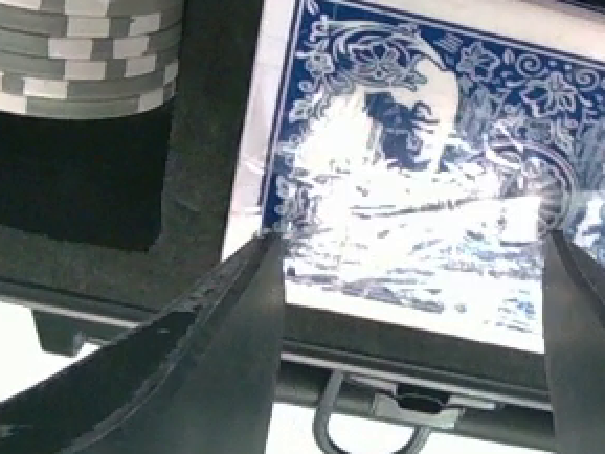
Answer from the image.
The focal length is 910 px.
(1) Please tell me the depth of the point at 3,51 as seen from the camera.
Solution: 128mm
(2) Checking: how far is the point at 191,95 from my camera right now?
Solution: 148mm
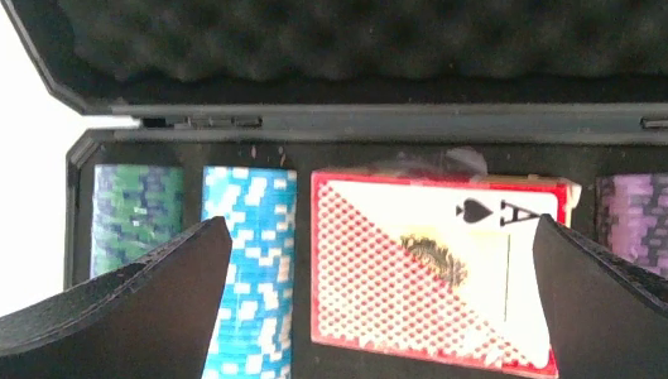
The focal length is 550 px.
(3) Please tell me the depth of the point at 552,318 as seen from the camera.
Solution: 130mm
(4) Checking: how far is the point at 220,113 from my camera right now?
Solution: 226mm
